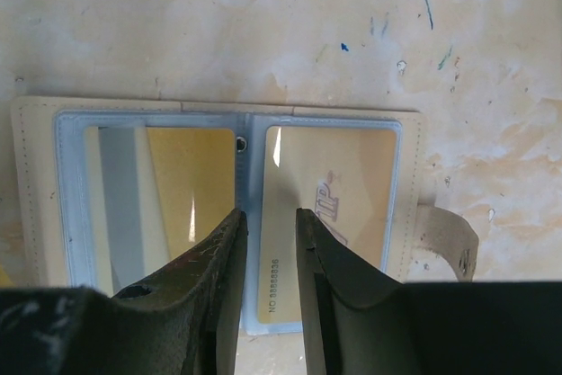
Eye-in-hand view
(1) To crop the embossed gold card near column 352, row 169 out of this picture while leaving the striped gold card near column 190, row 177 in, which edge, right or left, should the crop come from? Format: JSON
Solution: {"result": "right"}
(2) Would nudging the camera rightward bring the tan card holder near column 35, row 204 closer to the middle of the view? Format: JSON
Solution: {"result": "no"}
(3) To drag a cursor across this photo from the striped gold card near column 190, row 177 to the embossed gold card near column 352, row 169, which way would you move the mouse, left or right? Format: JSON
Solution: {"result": "right"}
